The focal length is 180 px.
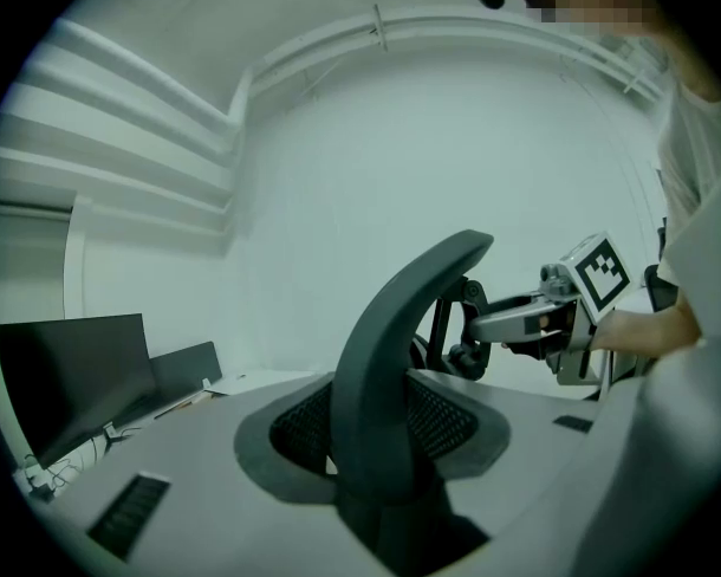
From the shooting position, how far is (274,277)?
1.120 m

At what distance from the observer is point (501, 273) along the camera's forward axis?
76.2 cm

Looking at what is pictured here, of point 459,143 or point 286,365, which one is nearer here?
point 459,143

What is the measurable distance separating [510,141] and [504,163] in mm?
196

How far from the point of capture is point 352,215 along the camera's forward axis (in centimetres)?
96.2

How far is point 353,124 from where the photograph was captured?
914mm

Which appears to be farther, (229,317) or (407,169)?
(229,317)

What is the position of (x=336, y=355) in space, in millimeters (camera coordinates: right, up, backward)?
(-148, -408, -1048)

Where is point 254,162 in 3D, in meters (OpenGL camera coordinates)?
(-0.860, 1.002, -1.126)

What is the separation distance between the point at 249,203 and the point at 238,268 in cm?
49.9

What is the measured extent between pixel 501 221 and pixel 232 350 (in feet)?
6.111

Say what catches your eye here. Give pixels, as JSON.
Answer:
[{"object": "backrest", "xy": [398, 369]}]

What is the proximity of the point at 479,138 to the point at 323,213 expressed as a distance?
104.7 centimetres

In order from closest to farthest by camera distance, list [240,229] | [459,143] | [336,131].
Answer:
[459,143], [336,131], [240,229]

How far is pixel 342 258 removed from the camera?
99.6 centimetres

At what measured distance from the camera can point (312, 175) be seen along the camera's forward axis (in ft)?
3.325

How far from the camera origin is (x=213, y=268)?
106.2cm

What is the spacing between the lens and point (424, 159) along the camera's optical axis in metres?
0.821
